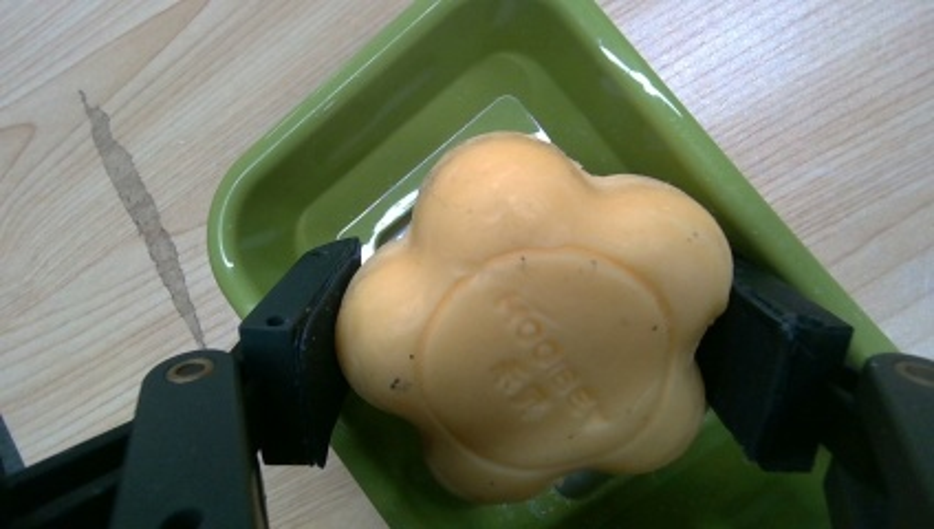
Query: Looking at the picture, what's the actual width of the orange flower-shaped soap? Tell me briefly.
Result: Probably around 2 in.
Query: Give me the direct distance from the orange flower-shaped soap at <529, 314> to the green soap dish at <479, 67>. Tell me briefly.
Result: Roughly 3 in in a straight line.
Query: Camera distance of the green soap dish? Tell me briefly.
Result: Roughly 4 in.
